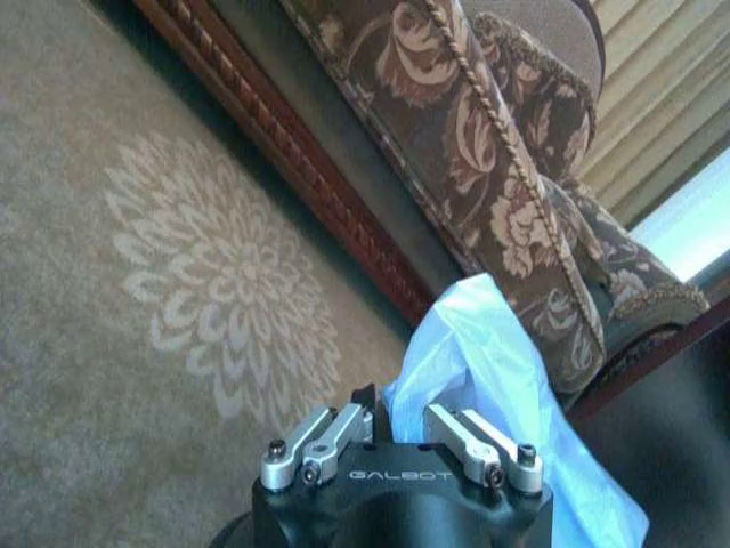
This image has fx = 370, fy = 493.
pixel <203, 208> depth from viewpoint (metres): 0.59
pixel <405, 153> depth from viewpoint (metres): 0.66
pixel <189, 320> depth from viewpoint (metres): 0.47
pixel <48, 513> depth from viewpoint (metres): 0.28
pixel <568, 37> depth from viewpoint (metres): 1.56
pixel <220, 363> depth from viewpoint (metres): 0.48
